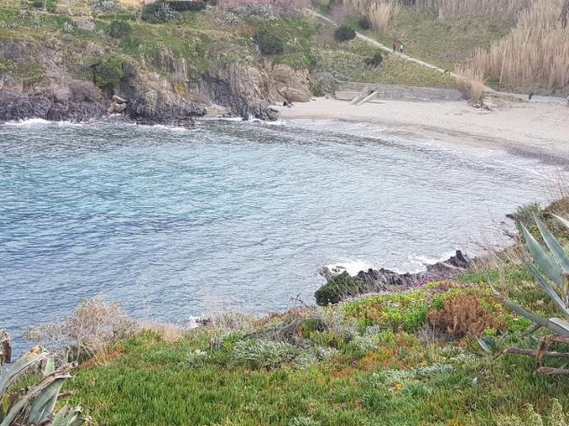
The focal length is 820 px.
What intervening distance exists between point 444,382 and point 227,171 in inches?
1151

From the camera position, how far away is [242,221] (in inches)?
1180

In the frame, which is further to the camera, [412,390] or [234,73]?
[234,73]

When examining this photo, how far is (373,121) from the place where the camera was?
5347cm

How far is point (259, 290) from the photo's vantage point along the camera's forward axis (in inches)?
874

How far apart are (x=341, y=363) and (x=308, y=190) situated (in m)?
24.1

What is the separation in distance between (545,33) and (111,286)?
47.6 m

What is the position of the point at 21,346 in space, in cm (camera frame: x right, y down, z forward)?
(-554, 282, 1717)

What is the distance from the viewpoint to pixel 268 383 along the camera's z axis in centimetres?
1074

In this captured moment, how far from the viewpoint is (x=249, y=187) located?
117 ft

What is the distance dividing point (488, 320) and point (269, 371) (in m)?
3.38

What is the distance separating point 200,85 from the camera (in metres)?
56.9

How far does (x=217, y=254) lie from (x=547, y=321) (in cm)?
1723

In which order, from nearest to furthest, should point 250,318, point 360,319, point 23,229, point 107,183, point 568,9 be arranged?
point 360,319, point 250,318, point 23,229, point 107,183, point 568,9

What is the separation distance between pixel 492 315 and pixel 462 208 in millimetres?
20825

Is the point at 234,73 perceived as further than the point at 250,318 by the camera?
Yes

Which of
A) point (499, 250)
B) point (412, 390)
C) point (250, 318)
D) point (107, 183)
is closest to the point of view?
point (412, 390)

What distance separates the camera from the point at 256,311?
20.4 metres

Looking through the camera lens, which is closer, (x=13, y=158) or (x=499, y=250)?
(x=499, y=250)

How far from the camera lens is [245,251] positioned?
26.0m

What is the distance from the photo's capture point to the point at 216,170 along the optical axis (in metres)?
38.8

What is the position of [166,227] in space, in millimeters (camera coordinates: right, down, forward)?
(-4126, 502, 28743)

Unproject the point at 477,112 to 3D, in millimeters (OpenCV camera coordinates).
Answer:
(12606, -6624, 54732)
